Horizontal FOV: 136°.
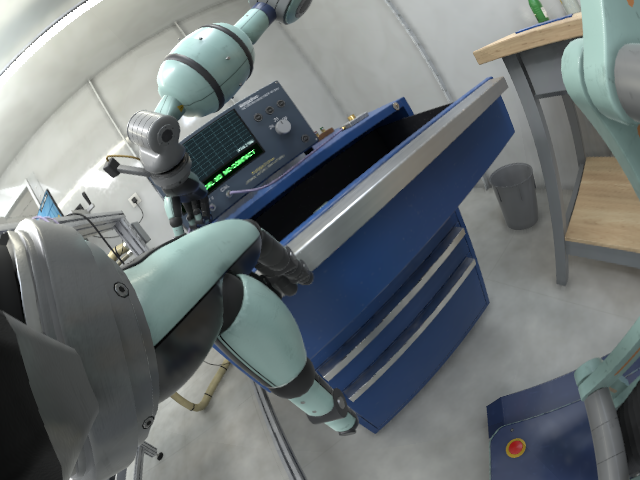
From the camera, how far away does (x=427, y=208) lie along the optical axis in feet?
1.09

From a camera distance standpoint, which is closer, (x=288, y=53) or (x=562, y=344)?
(x=562, y=344)

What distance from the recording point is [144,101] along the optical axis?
1.56 meters

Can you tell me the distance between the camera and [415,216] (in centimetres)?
32.5

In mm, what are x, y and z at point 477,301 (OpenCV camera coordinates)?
(596, 233, 883)

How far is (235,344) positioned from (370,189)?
0.20 metres

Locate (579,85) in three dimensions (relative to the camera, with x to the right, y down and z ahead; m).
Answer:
(0.153, -0.091, 0.086)

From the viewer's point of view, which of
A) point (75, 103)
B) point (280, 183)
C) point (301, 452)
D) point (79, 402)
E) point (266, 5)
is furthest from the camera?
point (75, 103)

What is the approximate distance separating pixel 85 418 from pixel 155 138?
33.4cm

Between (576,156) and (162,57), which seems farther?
(162,57)

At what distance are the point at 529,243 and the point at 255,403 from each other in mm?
1594

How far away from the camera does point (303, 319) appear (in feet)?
0.92

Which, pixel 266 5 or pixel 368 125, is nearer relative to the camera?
pixel 266 5

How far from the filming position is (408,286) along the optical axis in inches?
27.21

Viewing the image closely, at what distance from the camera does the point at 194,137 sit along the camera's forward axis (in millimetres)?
539

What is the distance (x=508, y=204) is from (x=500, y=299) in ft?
1.54

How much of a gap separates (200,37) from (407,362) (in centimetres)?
92.8

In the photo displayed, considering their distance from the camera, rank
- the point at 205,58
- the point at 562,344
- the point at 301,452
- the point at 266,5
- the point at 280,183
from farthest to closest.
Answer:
the point at 301,452, the point at 562,344, the point at 280,183, the point at 266,5, the point at 205,58

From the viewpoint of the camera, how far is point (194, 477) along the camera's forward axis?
91.0cm

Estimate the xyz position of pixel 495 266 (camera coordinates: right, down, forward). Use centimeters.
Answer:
(80.4, 12.1, 105.0)

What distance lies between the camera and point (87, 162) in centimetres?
144.4

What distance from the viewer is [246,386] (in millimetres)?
1386

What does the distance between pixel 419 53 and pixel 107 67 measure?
230.9cm
